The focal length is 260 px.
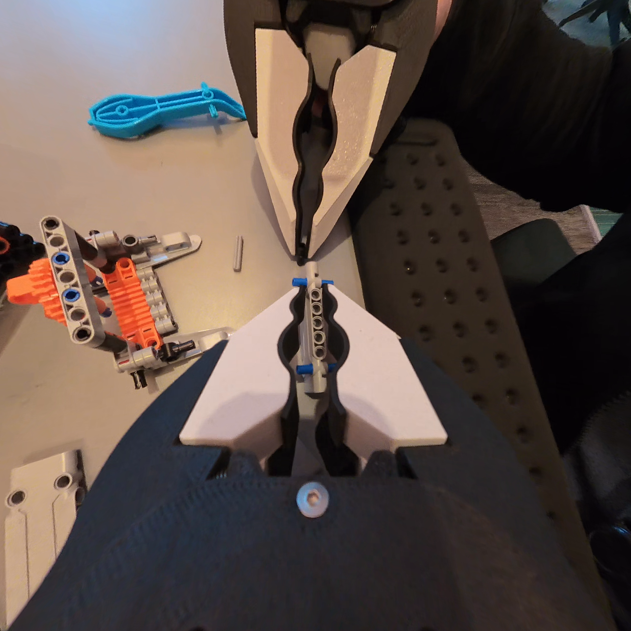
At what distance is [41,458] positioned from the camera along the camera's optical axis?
0.123 meters

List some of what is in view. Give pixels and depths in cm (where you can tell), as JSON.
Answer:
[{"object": "grey holed beam", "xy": [315, 324], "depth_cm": 14.0}, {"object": "loose grey axle", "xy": [238, 253], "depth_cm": 16.4}, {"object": "dark studded mat", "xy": [444, 273], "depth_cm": 17.3}, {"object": "pin", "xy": [301, 261]}, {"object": "grey table", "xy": [171, 191], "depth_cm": 17.1}, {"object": "grey panel", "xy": [37, 505], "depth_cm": 11.2}]

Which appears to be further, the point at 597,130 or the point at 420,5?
the point at 597,130

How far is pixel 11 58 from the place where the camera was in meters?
0.172

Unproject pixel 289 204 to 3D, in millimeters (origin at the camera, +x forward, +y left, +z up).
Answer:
(147, 14, 61)

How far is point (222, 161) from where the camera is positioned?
184mm

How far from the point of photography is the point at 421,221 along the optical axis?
18.0cm

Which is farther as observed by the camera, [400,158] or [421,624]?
[400,158]

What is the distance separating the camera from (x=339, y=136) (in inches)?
5.17

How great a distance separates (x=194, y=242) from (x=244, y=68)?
9.0 centimetres

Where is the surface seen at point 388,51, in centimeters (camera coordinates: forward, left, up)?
(11.7, -3.2, 11.7)

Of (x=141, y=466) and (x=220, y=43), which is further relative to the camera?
(x=220, y=43)

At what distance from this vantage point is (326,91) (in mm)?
154

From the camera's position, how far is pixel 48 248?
102 mm

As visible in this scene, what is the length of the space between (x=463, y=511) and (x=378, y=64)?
16.4 cm

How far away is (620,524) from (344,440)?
0.219 metres

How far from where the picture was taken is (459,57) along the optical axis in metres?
0.184

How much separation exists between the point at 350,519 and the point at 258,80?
0.551 ft
